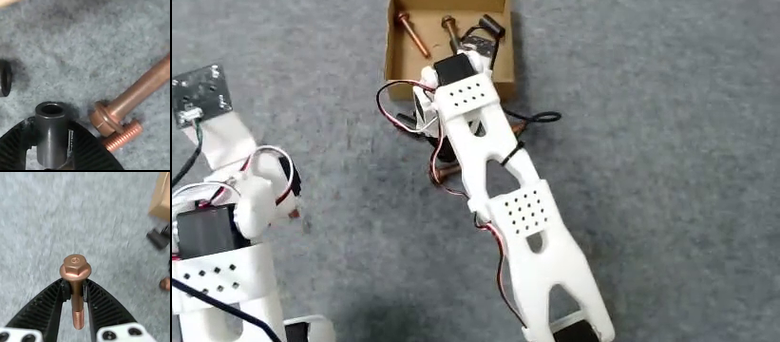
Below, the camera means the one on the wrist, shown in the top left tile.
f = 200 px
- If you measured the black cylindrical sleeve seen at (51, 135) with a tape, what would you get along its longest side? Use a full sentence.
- Lengthwise, the black cylindrical sleeve seen at (51, 135) comes in at around 3.5 centimetres.
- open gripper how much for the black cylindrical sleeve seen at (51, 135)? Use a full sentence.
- The black cylindrical sleeve seen at (51, 135) measures 1.5 centimetres across.
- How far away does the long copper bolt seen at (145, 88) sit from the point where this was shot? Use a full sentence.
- The distance from the camera to the long copper bolt seen at (145, 88) is 9.2 centimetres.
